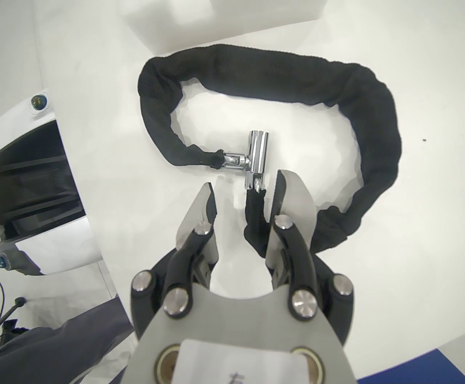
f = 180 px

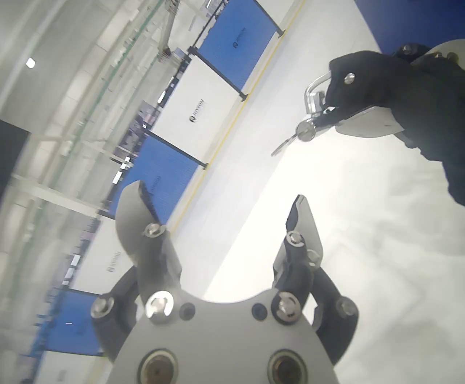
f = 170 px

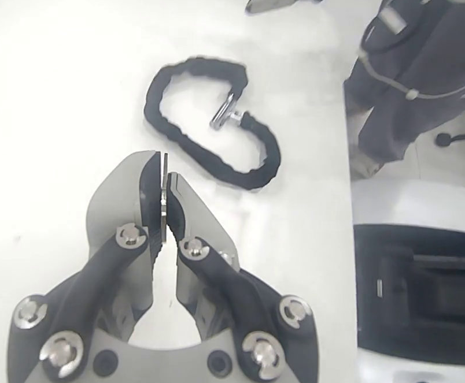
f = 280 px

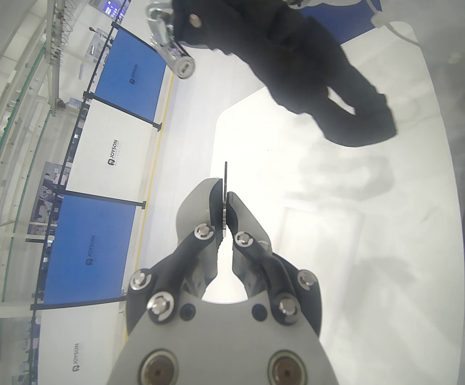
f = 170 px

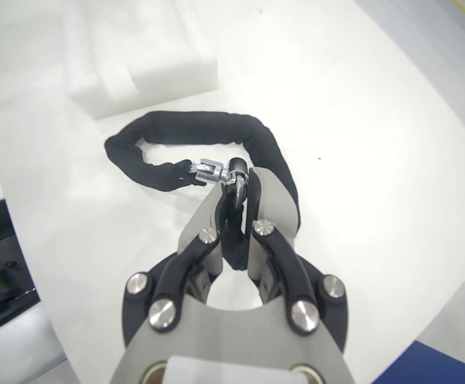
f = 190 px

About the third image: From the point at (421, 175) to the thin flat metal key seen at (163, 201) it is 139 cm.
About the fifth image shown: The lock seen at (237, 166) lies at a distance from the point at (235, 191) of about 2 cm.
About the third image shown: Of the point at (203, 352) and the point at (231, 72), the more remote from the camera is the point at (231, 72).
